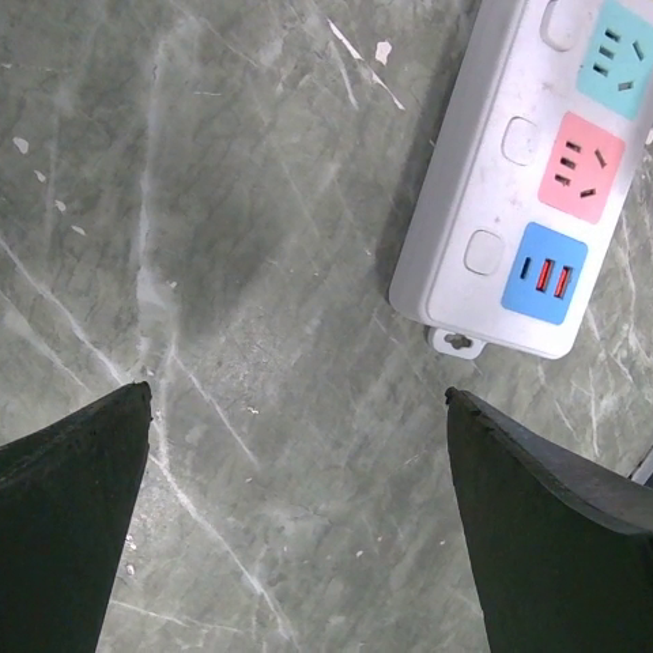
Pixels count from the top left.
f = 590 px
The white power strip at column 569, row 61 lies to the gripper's right.
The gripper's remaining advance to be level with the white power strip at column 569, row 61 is 12.8 centimetres.
